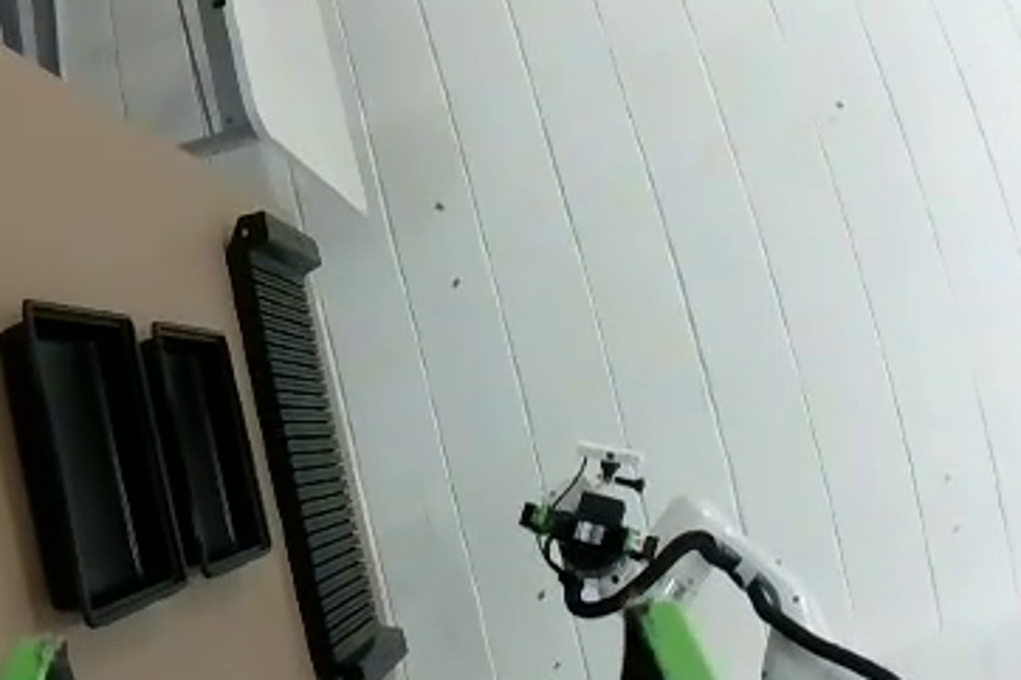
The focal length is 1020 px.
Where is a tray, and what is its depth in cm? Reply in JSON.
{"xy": [105, 537], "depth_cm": 62.4}
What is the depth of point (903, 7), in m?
2.05
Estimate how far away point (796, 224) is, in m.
2.05
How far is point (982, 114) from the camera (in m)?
1.97
